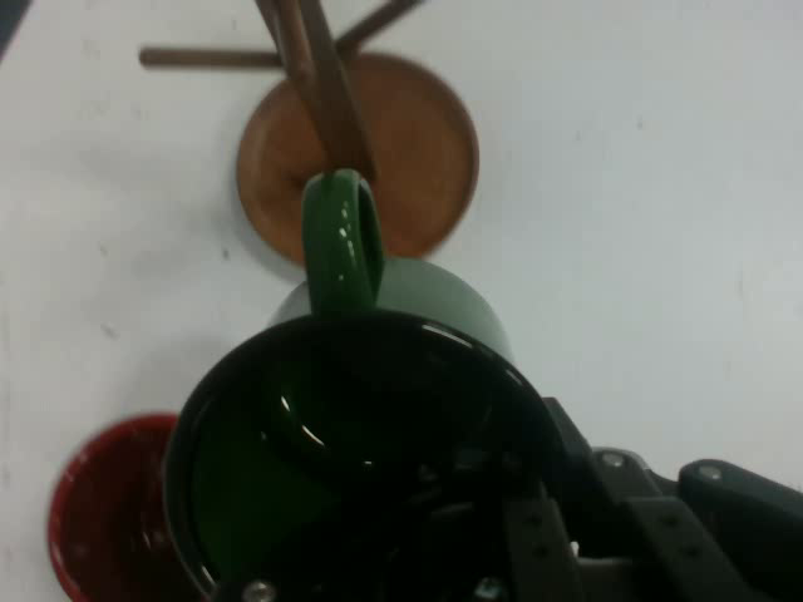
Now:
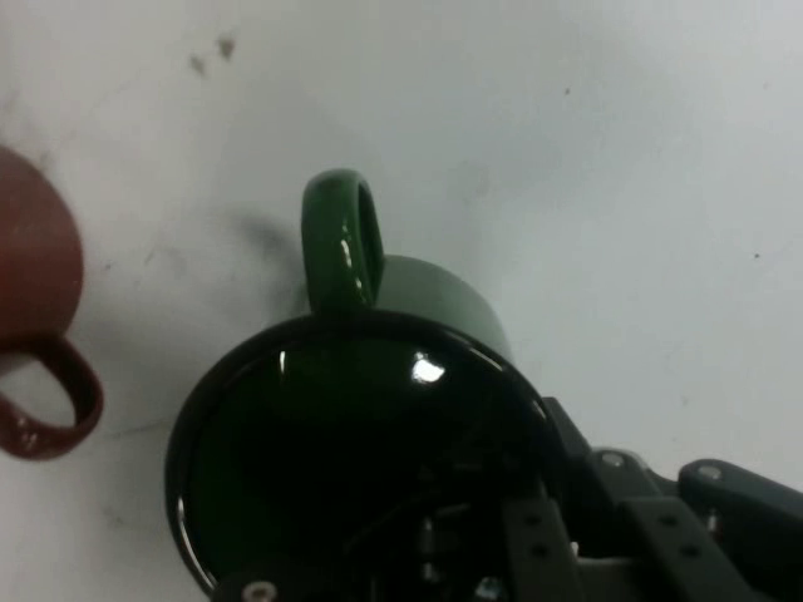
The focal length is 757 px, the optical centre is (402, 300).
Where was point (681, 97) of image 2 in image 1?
[649, 358]
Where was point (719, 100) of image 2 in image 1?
[673, 358]
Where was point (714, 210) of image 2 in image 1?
[688, 426]
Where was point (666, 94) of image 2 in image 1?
[639, 358]
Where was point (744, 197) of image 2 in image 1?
[705, 416]
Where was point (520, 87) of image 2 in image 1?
[548, 362]
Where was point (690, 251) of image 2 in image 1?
[679, 454]
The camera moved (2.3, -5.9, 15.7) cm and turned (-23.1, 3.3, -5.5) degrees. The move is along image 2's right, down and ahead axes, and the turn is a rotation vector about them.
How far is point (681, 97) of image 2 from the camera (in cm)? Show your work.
Match in image 1: (649, 358)
Lens distortion: small
Corrected for the turn = (649, 358) rotated by (23.1, -3.3, 5.5) degrees = (619, 68)
Disparity in x = 619 - 681 = -62 px
Pixels from centre = 619 - 402 = 217 px
Depth = (focal length · move right - pixels from centre · move ahead) / disparity = (757 · 2.3 - 217 · 15.7) / (-62) = (1741.1 - 3406.9) / (-62) = -1665.8 / (-62) = 26.9 cm
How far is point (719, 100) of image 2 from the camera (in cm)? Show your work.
Match in image 1: (673, 358)
Lens distortion: small
Corrected for the turn = (673, 358) rotated by (23.1, -3.3, 5.5) degrees = (643, 71)
Disparity in x = 643 - 719 = -76 px
Pixels from centre = 643 - 402 = 241 px
Depth = (focal length · move right - pixels from centre · move ahead) / disparity = (757 · 2.3 - 241 · 15.7) / (-76) = (1741.1 - 3783.7) / (-76) = -2042.6 / (-76) = 26.9 cm
